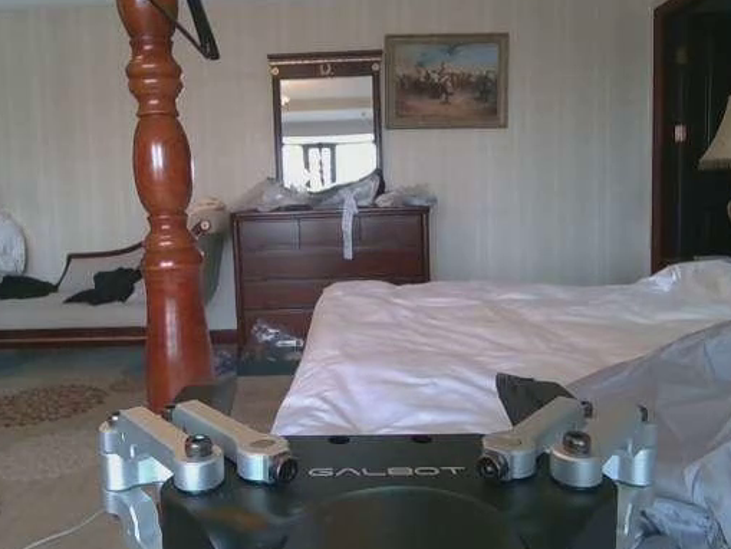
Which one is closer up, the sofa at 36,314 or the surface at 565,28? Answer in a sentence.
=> The sofa at 36,314 is in front.
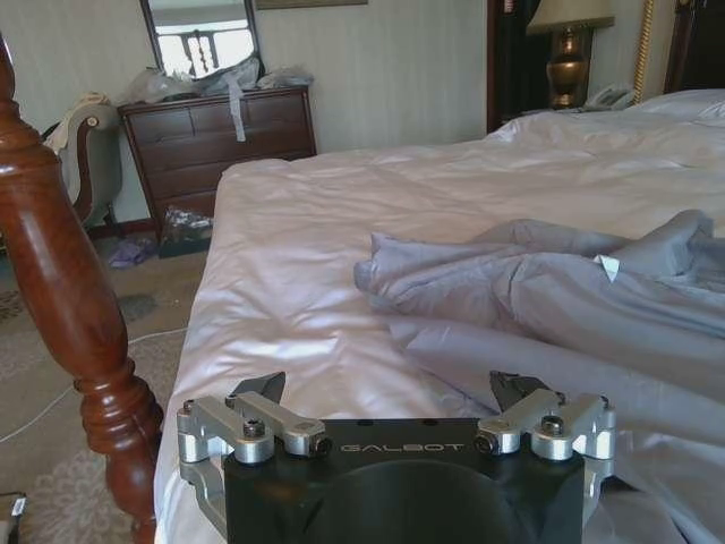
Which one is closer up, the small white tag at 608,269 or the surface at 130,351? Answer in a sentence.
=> The small white tag at 608,269 is in front.
